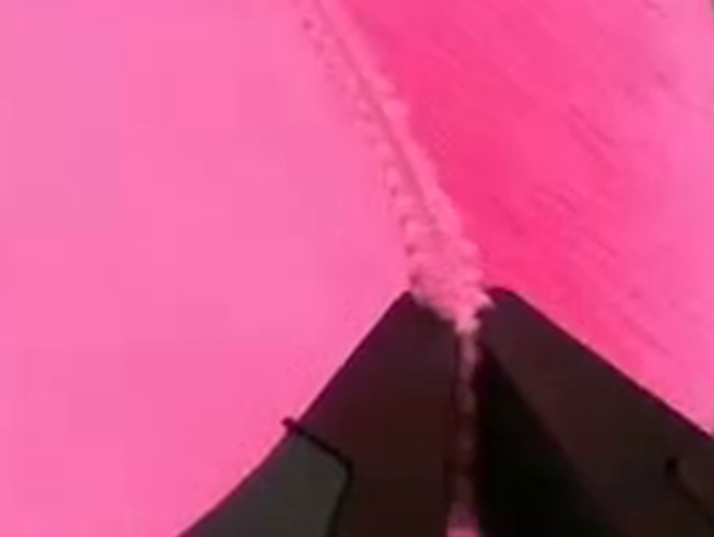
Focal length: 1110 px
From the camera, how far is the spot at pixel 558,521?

The range from the camera to the spot at pixel 558,521 is 75 mm.

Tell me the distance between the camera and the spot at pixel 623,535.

The distance between the lens and the spot at pixel 623,535 is 64 mm.

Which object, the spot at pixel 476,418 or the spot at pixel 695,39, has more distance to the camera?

Seen from the camera, of the spot at pixel 476,418 and the spot at pixel 695,39 the further one is the spot at pixel 695,39.

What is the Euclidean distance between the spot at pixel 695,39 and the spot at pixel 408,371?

Between the spot at pixel 695,39 and the spot at pixel 408,371, the distance is 92 mm.

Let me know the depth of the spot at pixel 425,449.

The spot at pixel 425,449 sits 72 mm from the camera.

